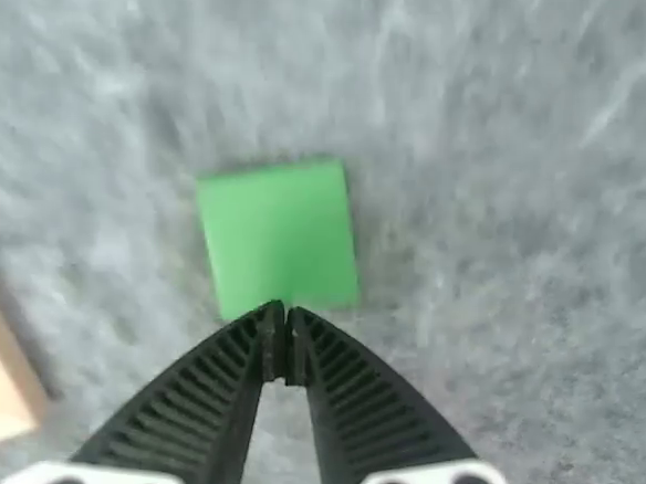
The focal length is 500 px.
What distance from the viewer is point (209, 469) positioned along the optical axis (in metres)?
0.078

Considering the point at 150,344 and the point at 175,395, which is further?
the point at 150,344

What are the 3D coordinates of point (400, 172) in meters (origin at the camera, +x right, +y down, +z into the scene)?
(0.020, -0.018, 0.130)

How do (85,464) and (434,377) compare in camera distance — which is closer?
(85,464)

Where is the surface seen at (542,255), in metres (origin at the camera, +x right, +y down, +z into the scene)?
(0.059, 0.004, 0.139)

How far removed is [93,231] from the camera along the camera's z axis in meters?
0.131

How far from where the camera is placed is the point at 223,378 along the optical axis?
0.099 metres

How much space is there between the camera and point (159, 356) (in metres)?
0.143

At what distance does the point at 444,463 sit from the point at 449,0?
0.100 metres

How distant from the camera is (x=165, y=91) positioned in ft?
0.399

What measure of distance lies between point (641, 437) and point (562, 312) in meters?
0.052

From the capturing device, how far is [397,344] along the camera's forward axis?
14.5 centimetres

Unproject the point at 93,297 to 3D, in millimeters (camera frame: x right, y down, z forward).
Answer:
(-63, 15, 137)

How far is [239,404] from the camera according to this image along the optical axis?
9.7cm

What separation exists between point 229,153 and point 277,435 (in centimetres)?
8.6

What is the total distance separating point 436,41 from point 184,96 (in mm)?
63

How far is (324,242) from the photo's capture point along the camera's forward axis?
5.01 inches

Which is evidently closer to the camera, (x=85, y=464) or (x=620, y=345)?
(x=85, y=464)

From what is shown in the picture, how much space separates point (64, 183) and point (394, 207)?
0.086 m

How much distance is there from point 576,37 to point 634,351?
0.090 metres

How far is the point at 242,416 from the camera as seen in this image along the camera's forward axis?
0.099 m
